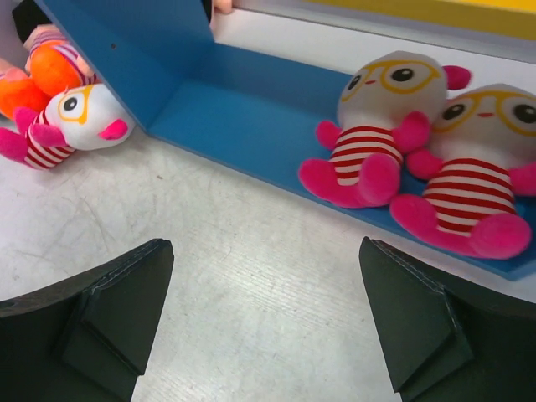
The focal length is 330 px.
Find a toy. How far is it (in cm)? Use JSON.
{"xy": [479, 163], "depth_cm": 30.1}
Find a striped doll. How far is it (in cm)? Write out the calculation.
Location: (85, 119)
Edges: (52, 98), (72, 153)
Size in the image = √((72 − 52)² + (153 − 98)²) = 59 px
Real size ≈ 8.1 cm
Depth = focal length × real size / size in the image = 330 × 8.1 / 59 = 45.3 cm
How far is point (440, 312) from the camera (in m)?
0.081
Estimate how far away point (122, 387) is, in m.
0.100
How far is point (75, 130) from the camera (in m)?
0.430
